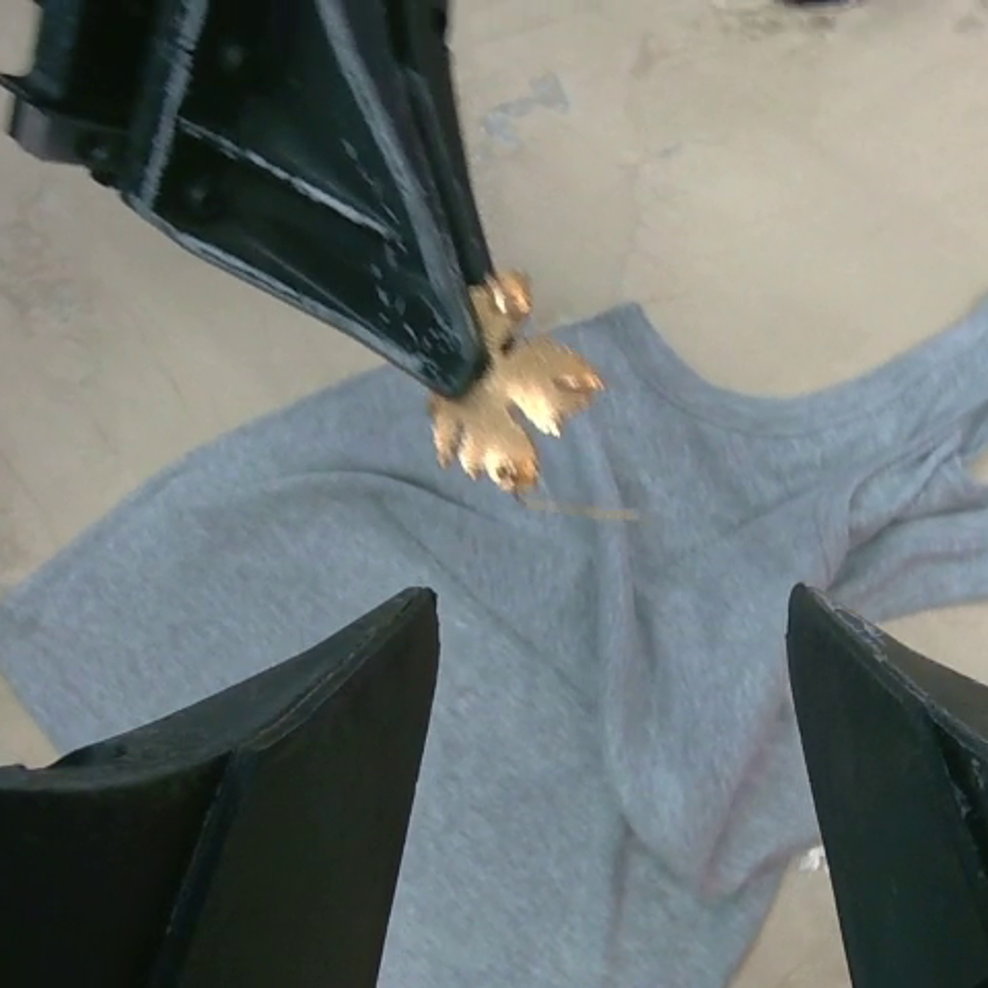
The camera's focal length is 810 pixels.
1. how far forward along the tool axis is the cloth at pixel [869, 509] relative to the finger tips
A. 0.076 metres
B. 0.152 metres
B
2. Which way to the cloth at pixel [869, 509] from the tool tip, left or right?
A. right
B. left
A
